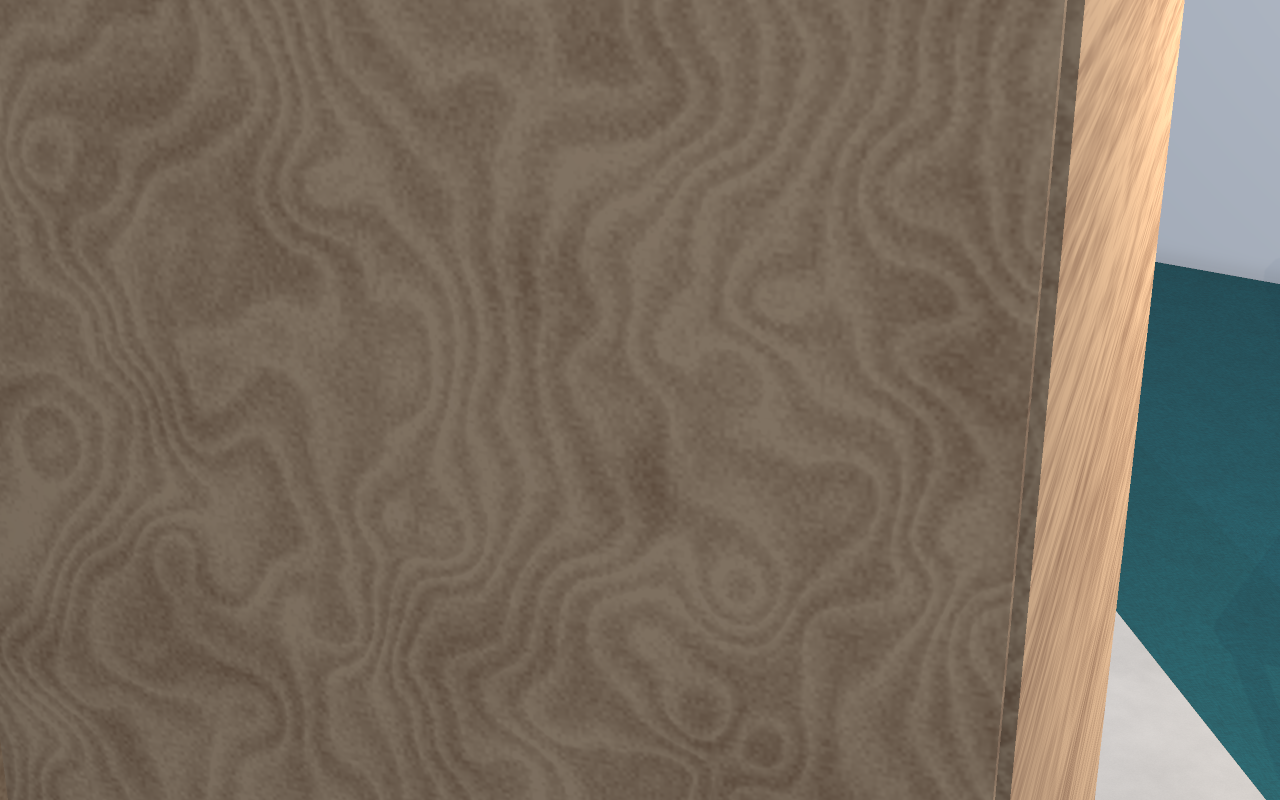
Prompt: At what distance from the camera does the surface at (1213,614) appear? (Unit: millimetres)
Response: 2772mm

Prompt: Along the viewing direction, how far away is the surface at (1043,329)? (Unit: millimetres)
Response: 431mm

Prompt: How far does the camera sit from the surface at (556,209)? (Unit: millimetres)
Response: 451mm

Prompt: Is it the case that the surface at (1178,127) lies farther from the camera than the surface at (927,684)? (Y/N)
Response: Y

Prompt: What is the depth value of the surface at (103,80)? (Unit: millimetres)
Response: 474mm

